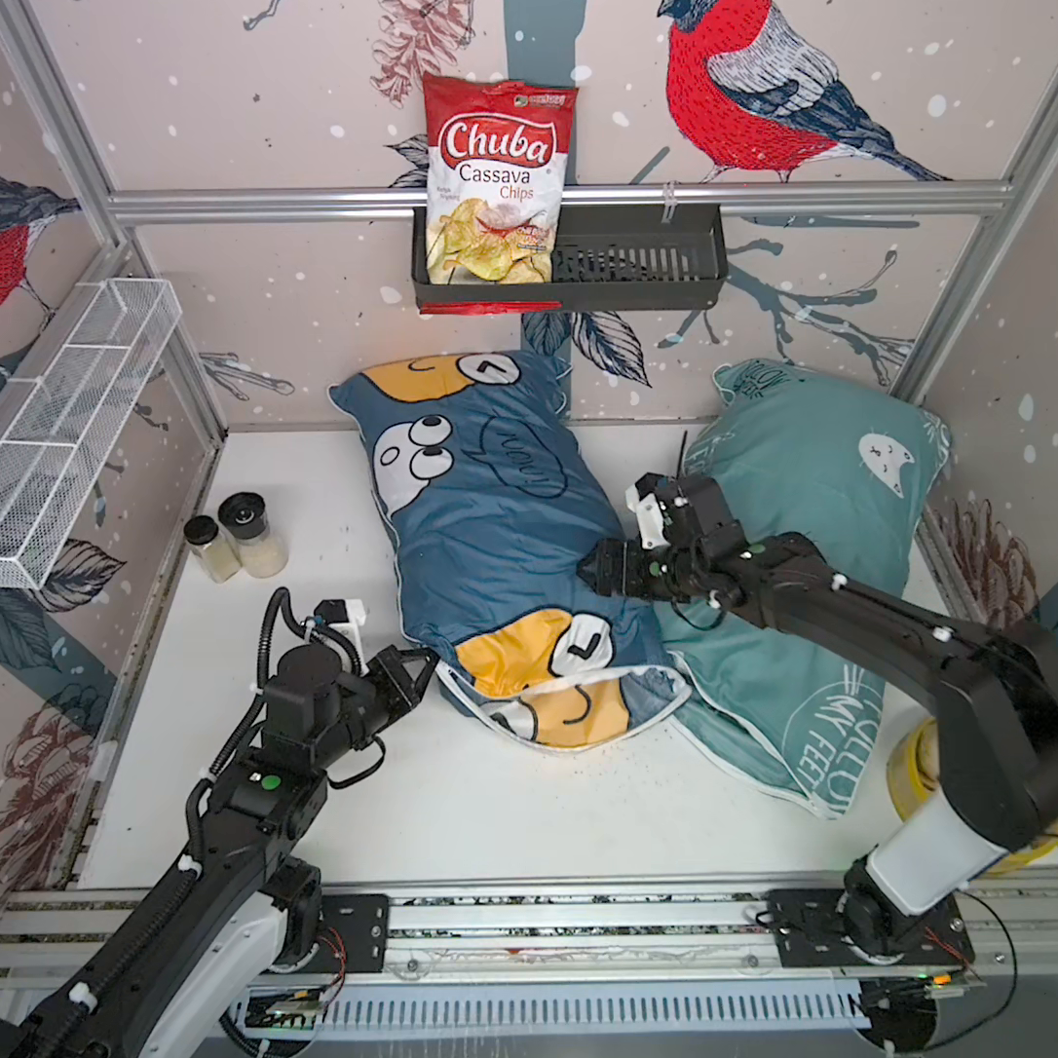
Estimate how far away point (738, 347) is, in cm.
117.8
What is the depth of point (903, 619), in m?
0.54
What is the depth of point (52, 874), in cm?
83.4
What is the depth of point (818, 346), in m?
1.17
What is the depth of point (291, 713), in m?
0.61
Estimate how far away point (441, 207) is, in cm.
88.3
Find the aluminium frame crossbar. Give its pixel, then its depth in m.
(950, 202), 0.953 m
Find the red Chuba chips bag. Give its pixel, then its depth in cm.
(501, 153), 84.2 cm
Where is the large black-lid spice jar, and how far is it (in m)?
(243, 513), 0.971 m
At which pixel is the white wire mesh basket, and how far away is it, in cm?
(55, 424), 80.6 cm
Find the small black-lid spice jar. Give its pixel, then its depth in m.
(201, 532), 0.975 m
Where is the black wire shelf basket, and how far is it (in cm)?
(577, 257), 107.8 cm
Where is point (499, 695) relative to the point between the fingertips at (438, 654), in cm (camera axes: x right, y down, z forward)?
6.9, 5.2, 1.7
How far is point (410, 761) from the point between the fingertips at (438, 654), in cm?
16.4
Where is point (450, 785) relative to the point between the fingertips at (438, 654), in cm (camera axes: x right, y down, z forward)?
1.0, 16.8, 3.9
